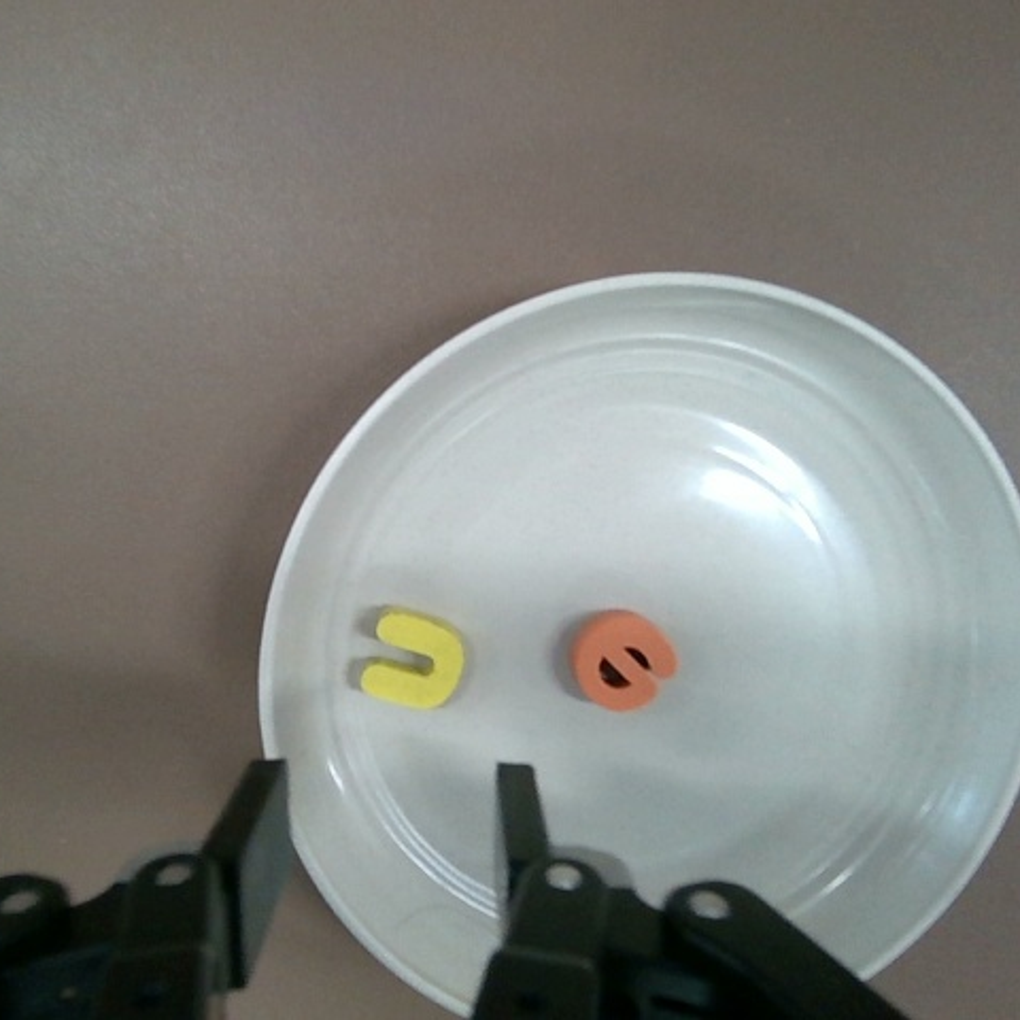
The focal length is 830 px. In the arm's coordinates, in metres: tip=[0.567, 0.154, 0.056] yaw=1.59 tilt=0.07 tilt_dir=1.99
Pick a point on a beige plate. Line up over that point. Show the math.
Beige plate: pixel (870, 532)
Where the gripper would land: (393, 723)
Gap right in the picture ~ 0.128 m
Gap up in the picture ~ 0.048 m
Picture right, in the arm's axes = (cos(yaw), sin(yaw)) = (cos(1.59), sin(1.59)) = (-0.019, 1.000)
Picture up, in the arm's axes = (-sin(yaw), cos(yaw)) = (-1.000, -0.019)
Move = gap right * picture right + gap up * picture up = 0.128 * (-0.019, 1.000) + 0.048 * (-1.000, -0.019) = (-0.050, 0.127) m
New position = tip + move = (0.567, 0.154) + (-0.050, 0.127) = (0.517, 0.281) m
Length of the move = sqrt((-0.050)**2 + 0.127**2) = 0.136 m
Lined up to begin with (within 0.02 m)? 0.136 >= 0.02, so no
